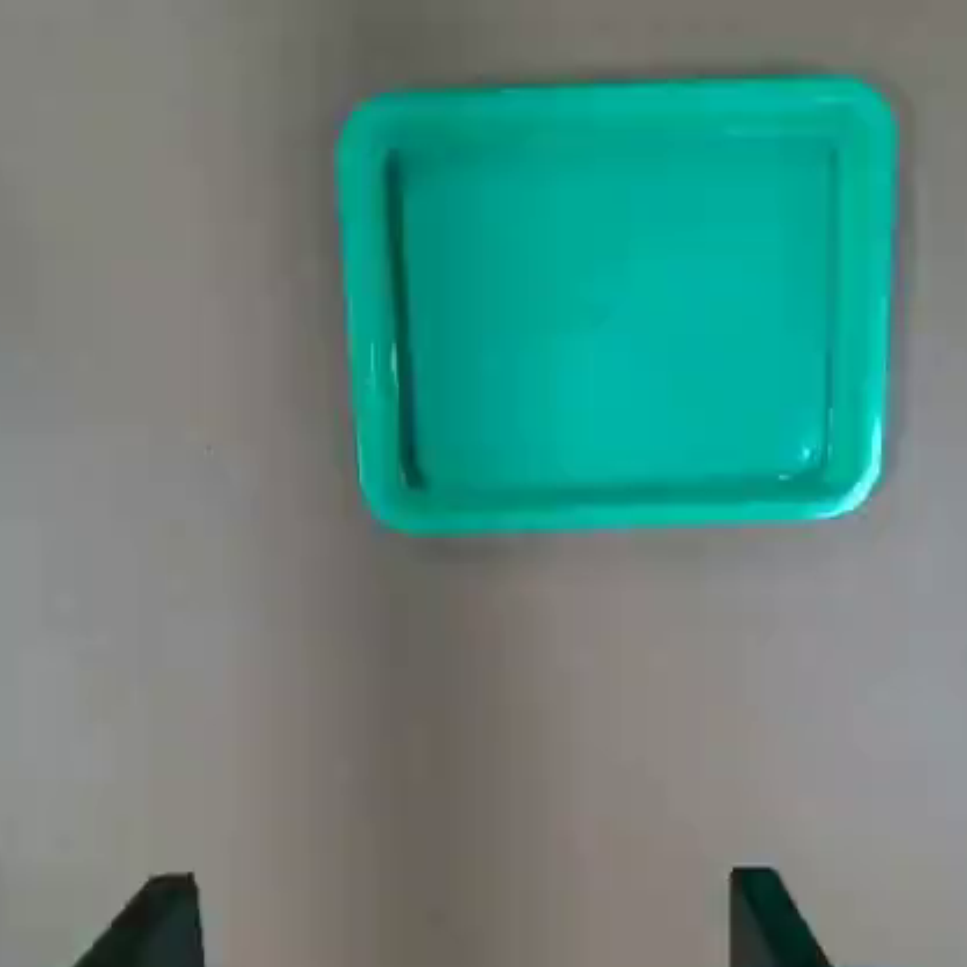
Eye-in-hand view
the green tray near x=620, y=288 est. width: 33.6 cm.
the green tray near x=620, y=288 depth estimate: 57.4 cm.
